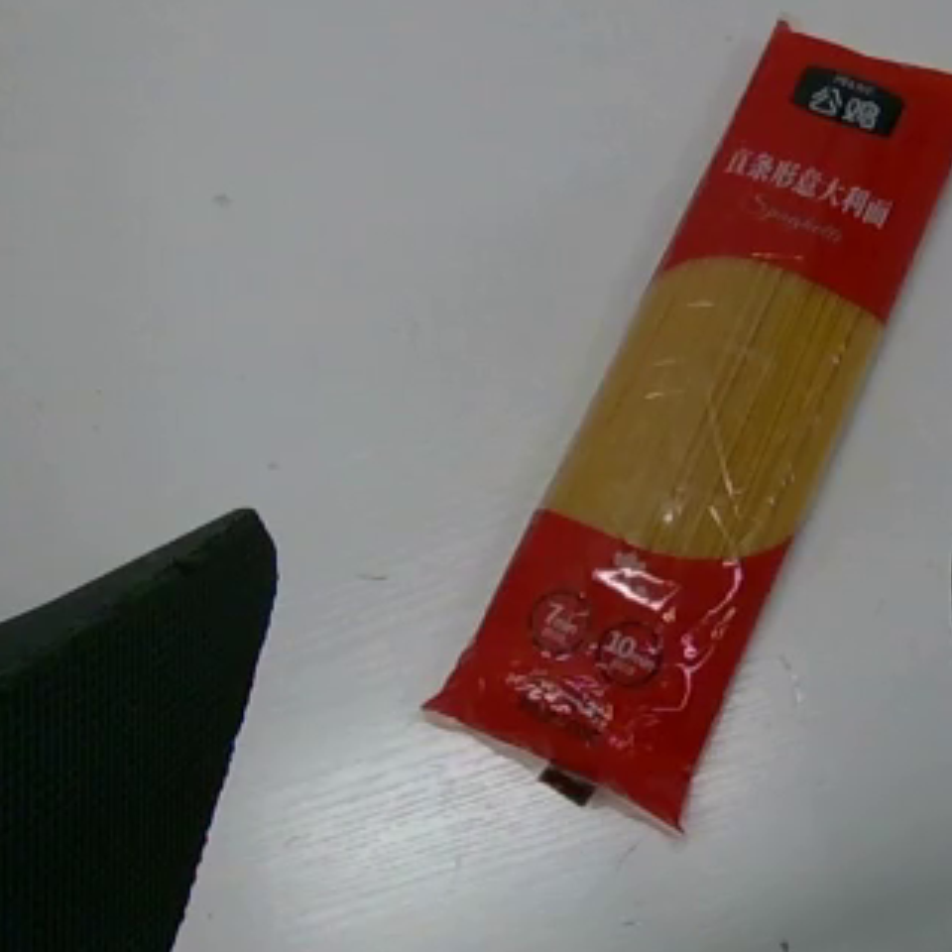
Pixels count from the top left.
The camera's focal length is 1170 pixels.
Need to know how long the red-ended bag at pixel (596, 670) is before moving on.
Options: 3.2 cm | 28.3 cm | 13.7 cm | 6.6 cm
28.3 cm
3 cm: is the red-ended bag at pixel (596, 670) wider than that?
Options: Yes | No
Yes
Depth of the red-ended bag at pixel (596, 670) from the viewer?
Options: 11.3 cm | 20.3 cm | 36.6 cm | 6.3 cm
36.6 cm
